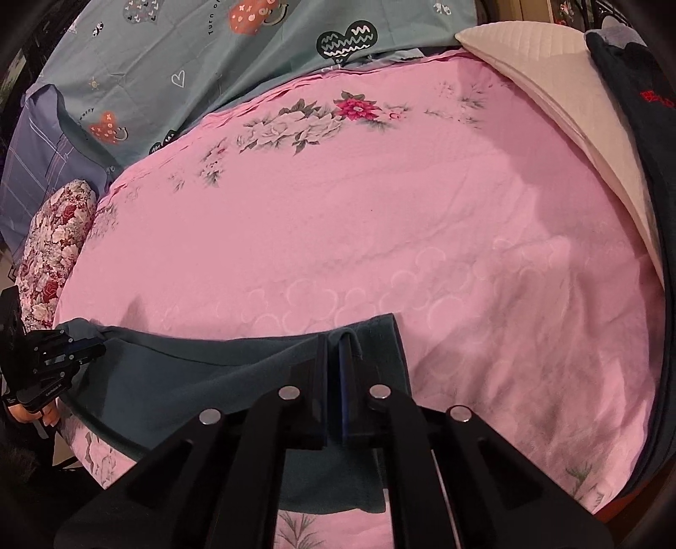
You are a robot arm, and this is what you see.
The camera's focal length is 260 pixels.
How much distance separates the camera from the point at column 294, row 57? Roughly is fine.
about 44 cm
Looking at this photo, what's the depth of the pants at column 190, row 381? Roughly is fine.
about 17 cm
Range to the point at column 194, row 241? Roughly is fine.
about 28 cm
